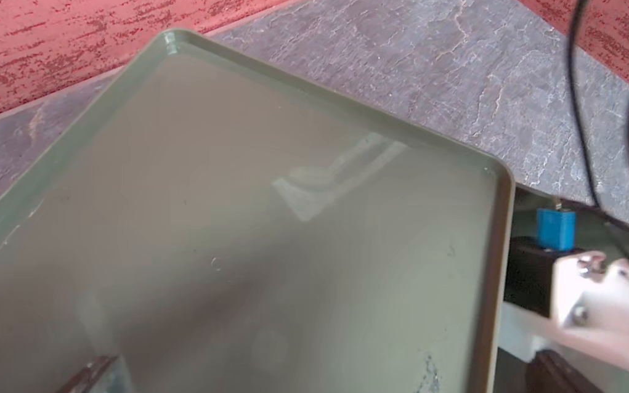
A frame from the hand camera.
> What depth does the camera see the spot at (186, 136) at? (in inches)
7.9 in
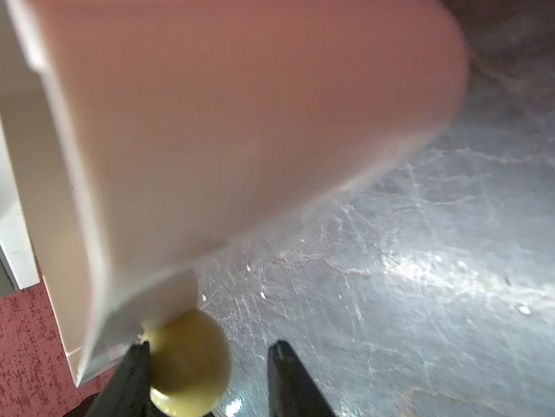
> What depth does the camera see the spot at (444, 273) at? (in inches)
6.2 in
